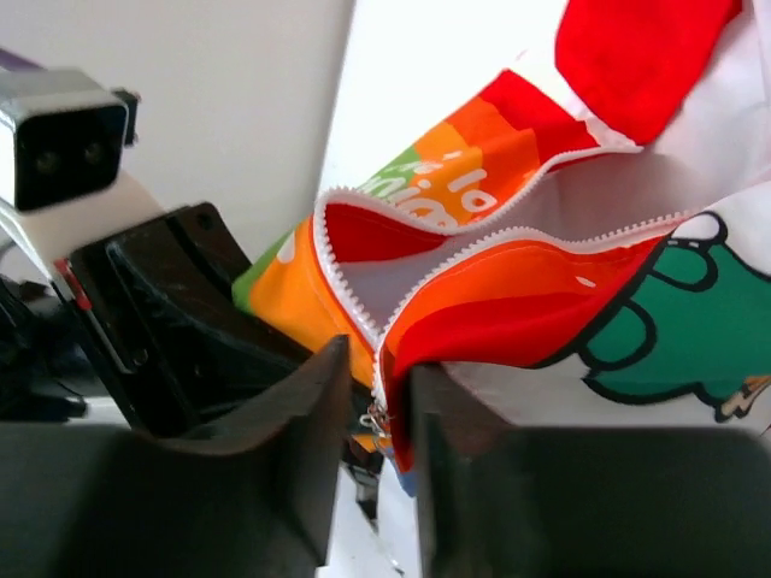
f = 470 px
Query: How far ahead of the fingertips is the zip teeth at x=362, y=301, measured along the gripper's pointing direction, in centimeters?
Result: 2.6
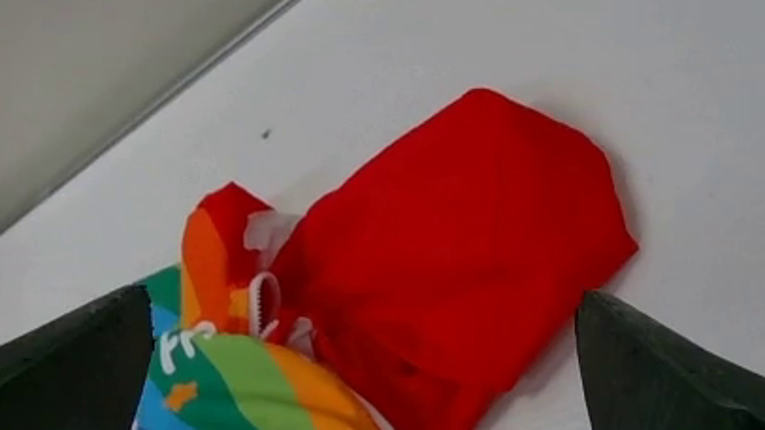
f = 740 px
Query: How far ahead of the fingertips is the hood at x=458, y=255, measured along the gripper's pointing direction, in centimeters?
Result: 17.9
